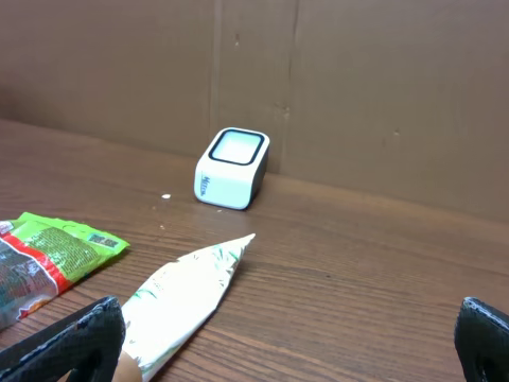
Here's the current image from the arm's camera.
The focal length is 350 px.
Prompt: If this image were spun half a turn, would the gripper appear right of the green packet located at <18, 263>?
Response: no

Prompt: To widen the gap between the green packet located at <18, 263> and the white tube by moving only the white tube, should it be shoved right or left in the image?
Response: right

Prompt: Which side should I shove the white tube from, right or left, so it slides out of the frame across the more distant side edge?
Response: left

